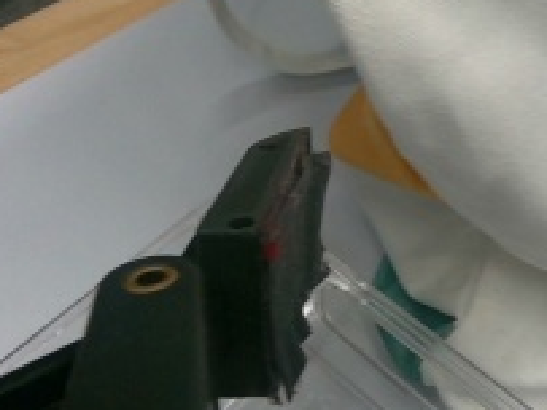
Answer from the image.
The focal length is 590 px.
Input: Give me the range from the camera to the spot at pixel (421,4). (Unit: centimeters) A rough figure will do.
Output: ~12 cm.
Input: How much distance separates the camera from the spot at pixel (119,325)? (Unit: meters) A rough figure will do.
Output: ~0.07 m.
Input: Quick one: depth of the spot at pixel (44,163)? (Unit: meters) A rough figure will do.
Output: ~0.30 m.
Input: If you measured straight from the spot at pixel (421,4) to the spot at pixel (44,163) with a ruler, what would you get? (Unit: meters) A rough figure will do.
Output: ~0.23 m.
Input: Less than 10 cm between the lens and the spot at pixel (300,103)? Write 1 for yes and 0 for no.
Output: 0
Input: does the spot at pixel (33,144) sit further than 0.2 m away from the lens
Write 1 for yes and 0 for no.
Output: 1
